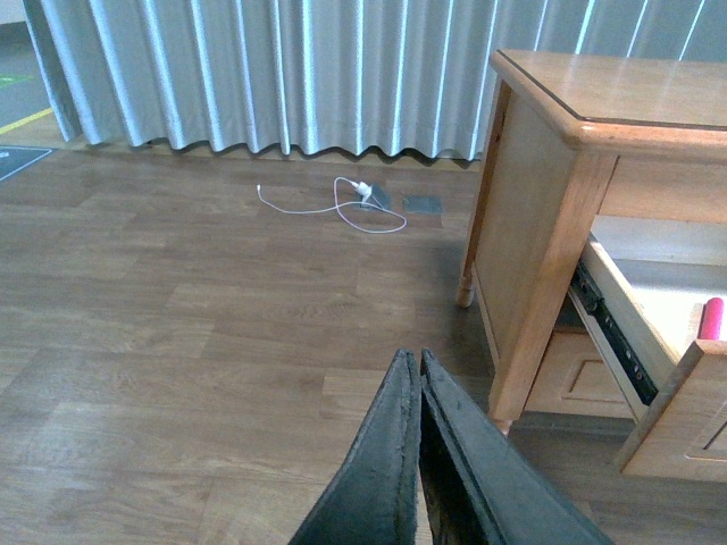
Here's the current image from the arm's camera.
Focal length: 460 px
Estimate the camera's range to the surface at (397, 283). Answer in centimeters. 106.5
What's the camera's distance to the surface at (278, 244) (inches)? 46.6
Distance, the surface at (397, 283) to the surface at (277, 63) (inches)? 34.8
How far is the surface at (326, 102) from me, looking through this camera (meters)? 1.588
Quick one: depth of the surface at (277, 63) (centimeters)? 145.8
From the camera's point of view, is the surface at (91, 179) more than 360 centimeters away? No
